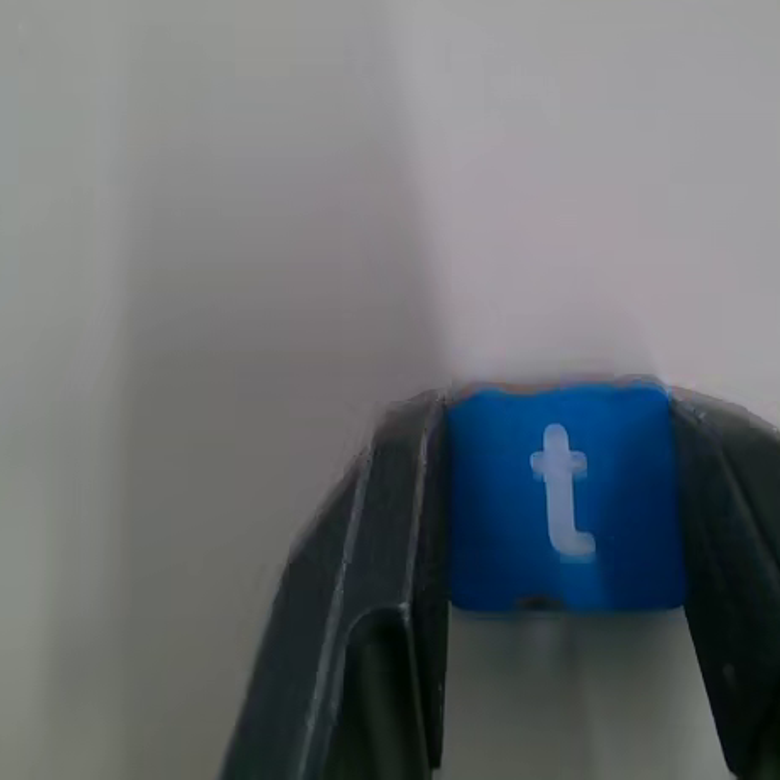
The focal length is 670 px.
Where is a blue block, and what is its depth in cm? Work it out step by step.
Location: (562, 471)
Edges: (561, 388), (568, 608)
Apparent span = √((568 - 561)² + (608 - 388)²) = 220 px
Actual span ≈ 3.1 cm
Distance from the camera = focal length × actual span / apparent span = 670 × 3.1 / 220 = 9.4 cm
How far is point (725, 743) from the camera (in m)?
0.073
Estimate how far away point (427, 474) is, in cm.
7.7
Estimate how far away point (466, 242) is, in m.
0.111
